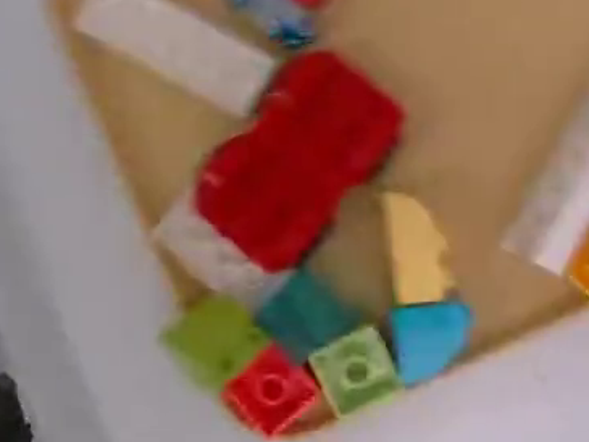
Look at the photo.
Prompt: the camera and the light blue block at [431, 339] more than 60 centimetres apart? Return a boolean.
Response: false

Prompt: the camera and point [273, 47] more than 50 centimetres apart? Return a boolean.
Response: false

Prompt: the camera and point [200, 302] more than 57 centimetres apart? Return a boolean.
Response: false

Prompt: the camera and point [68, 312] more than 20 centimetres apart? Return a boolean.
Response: true

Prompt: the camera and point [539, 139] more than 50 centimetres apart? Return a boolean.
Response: false

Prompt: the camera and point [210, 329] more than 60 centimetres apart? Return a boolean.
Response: false

